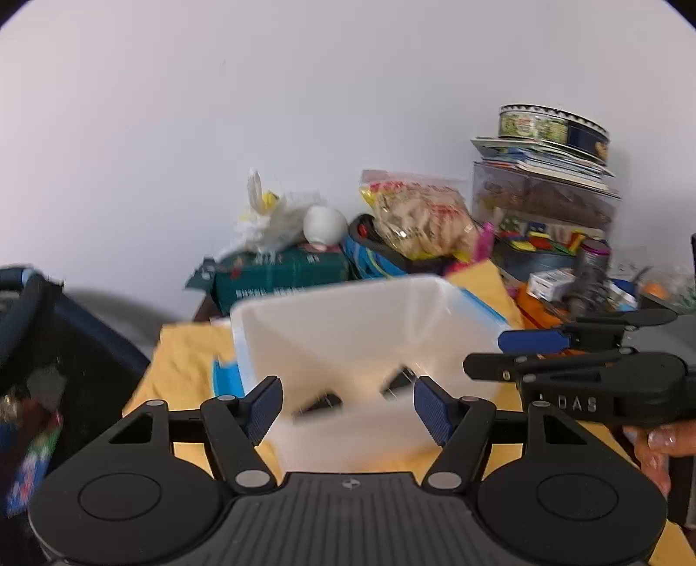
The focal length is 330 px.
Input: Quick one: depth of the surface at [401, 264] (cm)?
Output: 59.1
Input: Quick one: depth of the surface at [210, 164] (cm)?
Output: 61.9
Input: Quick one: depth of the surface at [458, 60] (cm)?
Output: 56.2
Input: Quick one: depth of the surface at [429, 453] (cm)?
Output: 31.0
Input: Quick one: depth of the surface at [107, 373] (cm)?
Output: 60.5
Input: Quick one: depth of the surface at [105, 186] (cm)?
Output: 58.2
